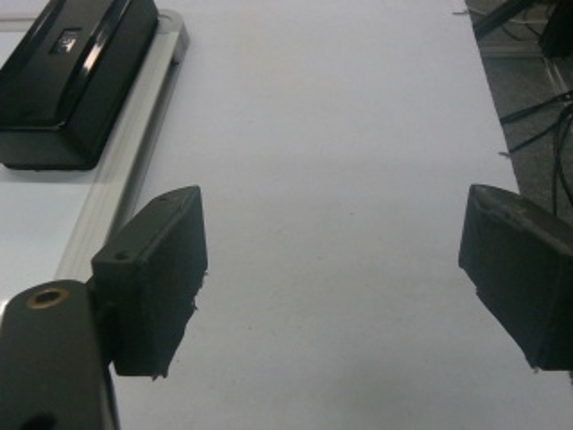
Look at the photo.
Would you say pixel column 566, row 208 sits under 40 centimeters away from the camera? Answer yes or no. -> no
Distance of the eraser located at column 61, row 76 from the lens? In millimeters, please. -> 186
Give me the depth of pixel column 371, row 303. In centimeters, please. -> 15.0
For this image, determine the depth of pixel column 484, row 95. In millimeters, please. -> 208
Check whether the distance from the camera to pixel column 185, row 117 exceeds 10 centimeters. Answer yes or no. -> yes
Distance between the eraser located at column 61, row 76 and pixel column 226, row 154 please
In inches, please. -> 3.3
